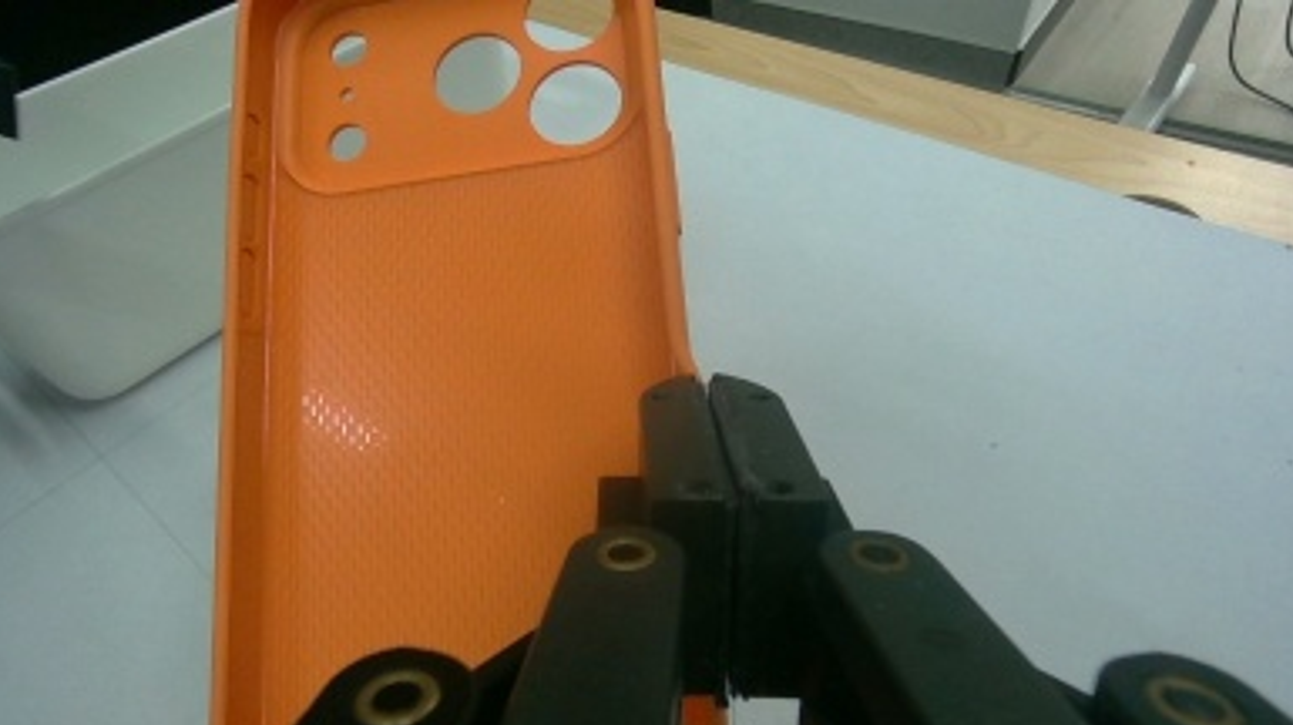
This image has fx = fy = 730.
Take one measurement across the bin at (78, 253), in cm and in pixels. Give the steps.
Real size ≈ 15.1 cm
Edge pixels: (80, 68), (80, 397)
Apparent size = 397 - 68 = 329 px
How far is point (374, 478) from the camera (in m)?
0.152
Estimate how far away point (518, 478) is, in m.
0.147
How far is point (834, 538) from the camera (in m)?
0.075
